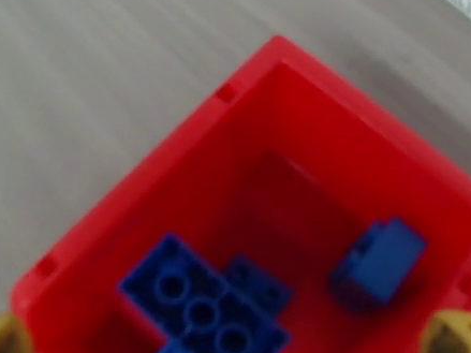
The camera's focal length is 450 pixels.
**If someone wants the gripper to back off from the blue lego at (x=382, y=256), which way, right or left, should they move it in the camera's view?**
Left

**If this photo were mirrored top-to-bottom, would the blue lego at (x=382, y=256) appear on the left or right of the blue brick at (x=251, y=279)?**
Right

